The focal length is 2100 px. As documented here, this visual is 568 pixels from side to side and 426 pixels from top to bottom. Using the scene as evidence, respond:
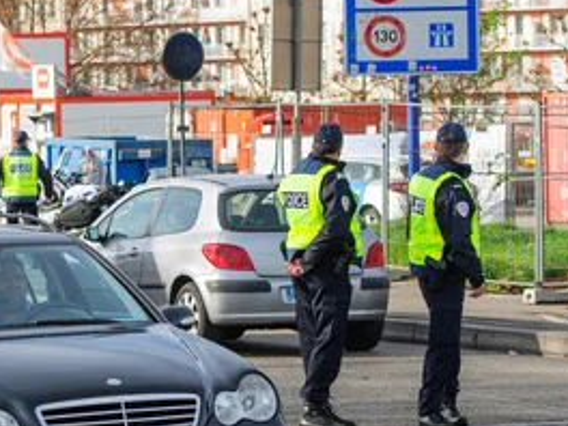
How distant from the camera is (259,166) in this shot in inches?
1660

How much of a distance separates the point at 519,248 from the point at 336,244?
13.8 m

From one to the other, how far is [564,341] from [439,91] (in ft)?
102

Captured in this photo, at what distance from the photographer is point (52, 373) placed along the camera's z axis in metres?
8.11

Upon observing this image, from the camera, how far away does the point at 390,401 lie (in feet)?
45.3

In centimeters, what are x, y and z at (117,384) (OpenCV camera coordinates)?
(-64, 65, 803)

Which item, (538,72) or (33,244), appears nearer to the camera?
(33,244)

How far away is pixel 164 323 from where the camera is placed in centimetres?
926

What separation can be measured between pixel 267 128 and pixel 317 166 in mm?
41479

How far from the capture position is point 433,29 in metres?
23.7

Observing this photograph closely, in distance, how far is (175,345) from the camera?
8751mm

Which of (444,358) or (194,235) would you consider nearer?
(444,358)

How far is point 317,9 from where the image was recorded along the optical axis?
23358 millimetres

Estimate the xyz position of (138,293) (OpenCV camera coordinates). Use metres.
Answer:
(-0.66, 0.36, 9.47)

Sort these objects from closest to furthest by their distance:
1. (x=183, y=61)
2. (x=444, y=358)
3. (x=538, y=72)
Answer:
(x=444, y=358), (x=183, y=61), (x=538, y=72)

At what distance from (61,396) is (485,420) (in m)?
5.19

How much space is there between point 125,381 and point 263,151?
112 ft

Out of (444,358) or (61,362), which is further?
(444,358)

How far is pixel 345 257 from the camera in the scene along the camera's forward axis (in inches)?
474

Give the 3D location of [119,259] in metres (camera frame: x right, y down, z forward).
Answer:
(-1.41, 0.40, 18.02)

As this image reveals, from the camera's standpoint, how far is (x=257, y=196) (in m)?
17.3

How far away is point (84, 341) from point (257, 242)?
328 inches

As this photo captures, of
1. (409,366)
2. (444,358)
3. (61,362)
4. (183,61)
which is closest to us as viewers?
(61,362)
